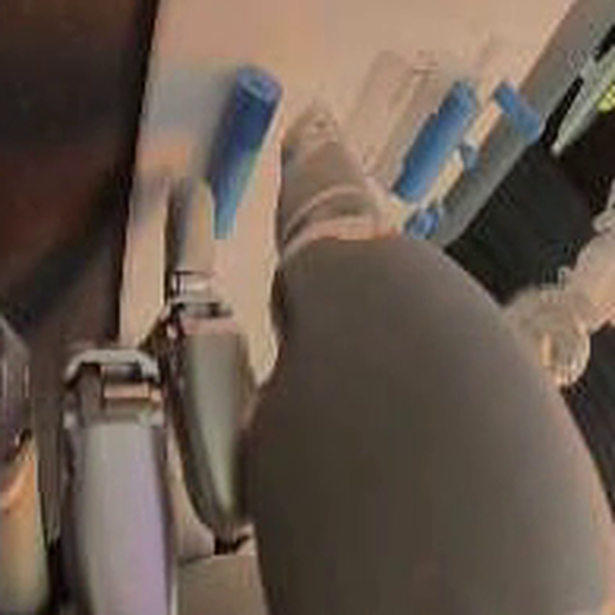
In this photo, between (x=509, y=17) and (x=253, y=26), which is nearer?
(x=253, y=26)

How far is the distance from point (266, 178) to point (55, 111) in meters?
0.099

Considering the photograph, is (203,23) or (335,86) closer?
(203,23)

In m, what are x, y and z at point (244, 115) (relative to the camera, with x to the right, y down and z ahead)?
(-0.018, -0.046, 0.120)

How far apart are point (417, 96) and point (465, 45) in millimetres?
65

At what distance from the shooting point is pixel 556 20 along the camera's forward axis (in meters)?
0.316

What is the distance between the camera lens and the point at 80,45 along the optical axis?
0.083 m

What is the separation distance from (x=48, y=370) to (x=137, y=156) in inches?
3.42

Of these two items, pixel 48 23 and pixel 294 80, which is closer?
pixel 48 23

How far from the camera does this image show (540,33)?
305 mm

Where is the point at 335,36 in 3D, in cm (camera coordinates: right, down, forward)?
(1.1, -8.0, 14.5)

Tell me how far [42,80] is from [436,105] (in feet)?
0.588

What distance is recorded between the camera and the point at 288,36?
0.128 meters

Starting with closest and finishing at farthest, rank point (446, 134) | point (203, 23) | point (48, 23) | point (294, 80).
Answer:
point (48, 23) < point (203, 23) < point (294, 80) < point (446, 134)

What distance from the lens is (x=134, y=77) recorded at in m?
0.101

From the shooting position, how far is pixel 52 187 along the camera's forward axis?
0.103 meters

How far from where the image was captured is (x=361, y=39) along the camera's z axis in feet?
0.512

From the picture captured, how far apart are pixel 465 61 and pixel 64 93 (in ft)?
0.754

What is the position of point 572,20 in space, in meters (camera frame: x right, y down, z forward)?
(0.279, -0.236, 0.357)

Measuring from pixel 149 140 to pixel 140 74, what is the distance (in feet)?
0.060

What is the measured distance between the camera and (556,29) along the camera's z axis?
335 millimetres

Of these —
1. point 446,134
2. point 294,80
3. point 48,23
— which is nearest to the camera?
point 48,23

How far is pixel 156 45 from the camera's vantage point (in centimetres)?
9.7
